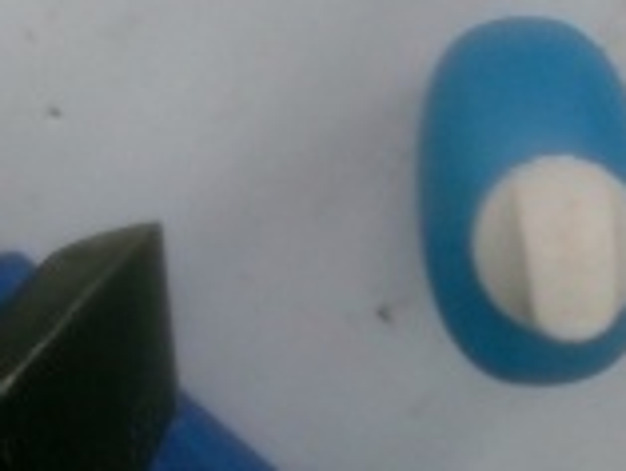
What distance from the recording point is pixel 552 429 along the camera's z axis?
1.138ft

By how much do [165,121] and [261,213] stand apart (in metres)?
0.05

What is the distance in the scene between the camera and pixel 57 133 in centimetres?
36.2

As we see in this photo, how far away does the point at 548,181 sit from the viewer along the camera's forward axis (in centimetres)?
15.4

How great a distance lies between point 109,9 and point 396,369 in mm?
184

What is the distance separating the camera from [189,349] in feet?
1.19

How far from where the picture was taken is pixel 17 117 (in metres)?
0.36

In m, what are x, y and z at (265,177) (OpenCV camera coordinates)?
(-0.018, -0.023, 0.352)

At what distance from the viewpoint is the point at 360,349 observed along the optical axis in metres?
0.35

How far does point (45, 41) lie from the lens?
35.9 centimetres

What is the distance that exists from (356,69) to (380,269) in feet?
0.26

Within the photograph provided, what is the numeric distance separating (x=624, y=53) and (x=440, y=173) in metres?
0.18

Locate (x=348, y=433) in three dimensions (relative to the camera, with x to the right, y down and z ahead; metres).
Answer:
(0.016, 0.082, 0.357)

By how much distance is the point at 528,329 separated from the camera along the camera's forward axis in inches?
6.32

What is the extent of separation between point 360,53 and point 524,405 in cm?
15.6

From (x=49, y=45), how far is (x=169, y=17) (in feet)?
0.16

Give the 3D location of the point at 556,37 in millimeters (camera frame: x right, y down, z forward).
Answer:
(54, -44, 188)

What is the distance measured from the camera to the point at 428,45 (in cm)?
34.0
